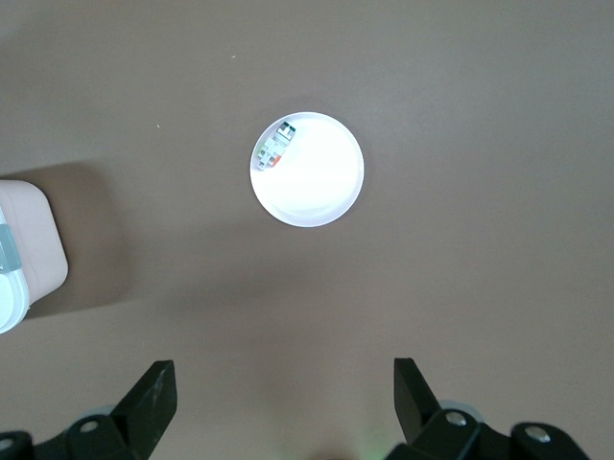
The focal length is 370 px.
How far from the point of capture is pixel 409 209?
0.628 meters

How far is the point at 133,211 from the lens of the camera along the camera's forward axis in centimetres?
64.0

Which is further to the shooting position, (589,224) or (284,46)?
(589,224)

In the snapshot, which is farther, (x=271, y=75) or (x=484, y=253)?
(x=484, y=253)

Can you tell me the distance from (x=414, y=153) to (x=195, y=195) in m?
0.376

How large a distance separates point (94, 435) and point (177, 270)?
23.05 inches

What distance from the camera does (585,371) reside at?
0.674m

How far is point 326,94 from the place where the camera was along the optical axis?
59.8cm

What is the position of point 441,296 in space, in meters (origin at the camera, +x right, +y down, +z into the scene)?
(0.234, 0.115, 0.655)

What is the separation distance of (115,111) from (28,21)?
188mm

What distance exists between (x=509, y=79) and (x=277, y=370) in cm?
63.7

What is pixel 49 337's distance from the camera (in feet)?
2.259

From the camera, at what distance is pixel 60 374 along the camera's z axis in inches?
27.64

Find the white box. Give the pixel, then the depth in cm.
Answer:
(24, 249), 53.9 cm

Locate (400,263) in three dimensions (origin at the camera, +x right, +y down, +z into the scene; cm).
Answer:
(15.9, 5.5, 64.6)

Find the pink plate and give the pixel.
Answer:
(317,183)

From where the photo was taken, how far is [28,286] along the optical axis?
1.769ft

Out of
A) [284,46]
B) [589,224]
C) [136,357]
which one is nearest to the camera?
[284,46]

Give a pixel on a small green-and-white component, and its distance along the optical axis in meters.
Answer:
[279,144], 0.581 meters

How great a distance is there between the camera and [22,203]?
1.846ft
